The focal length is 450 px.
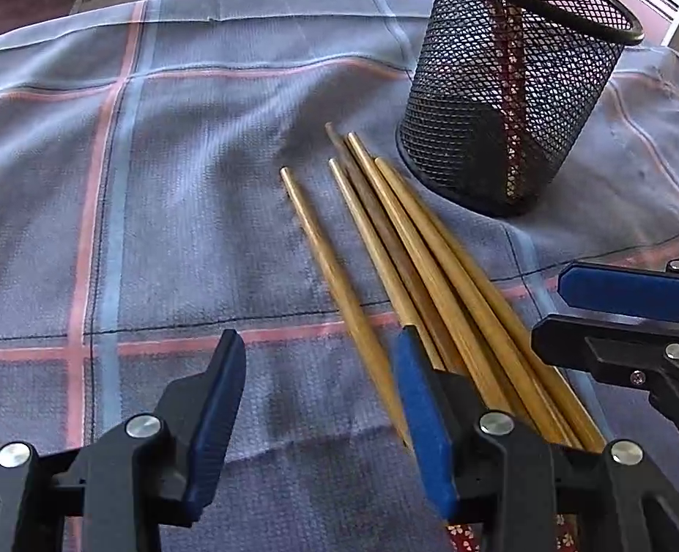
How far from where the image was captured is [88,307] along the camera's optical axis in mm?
135

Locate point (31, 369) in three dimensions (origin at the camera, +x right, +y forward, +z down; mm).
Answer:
(-97, 118, 33)

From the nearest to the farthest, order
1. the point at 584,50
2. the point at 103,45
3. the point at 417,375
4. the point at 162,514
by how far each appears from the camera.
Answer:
the point at 162,514
the point at 417,375
the point at 584,50
the point at 103,45

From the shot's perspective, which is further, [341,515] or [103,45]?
[103,45]

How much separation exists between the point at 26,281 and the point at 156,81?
12.5cm

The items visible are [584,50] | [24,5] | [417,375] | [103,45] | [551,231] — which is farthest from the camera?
[24,5]

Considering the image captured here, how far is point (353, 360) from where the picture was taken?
0.14m

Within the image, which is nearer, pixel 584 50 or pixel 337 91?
pixel 584 50

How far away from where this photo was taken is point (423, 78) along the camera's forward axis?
17.0cm

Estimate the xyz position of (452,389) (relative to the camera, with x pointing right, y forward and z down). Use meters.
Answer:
(0.024, 0.093, 0.025)

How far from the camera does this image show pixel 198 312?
14.1 cm

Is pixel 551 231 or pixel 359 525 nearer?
pixel 359 525

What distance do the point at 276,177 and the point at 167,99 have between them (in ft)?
0.24

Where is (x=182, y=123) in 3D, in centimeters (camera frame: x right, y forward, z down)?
(-7.1, 18.7, -6.8)

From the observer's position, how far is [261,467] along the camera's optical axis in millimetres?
119

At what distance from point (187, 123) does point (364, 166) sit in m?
0.08

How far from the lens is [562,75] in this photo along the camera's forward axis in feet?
0.43

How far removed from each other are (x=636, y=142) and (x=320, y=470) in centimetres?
28.0

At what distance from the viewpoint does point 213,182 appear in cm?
17.0

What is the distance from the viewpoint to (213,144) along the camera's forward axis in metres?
0.18

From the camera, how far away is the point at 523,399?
0.437 feet

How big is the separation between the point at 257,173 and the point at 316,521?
130mm

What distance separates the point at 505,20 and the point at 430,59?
0.143 feet
